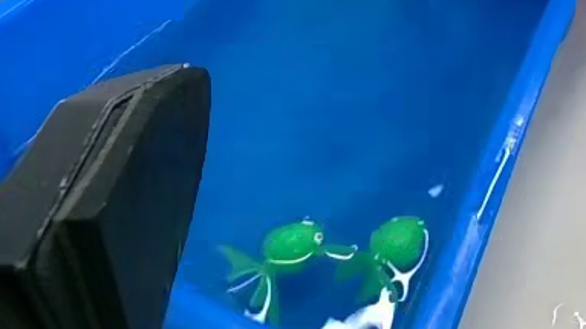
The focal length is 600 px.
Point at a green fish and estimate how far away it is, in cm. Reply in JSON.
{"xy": [398, 244], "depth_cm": 22.0}
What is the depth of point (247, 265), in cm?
21.5
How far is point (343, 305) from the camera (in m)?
0.211
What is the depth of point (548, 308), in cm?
22.8
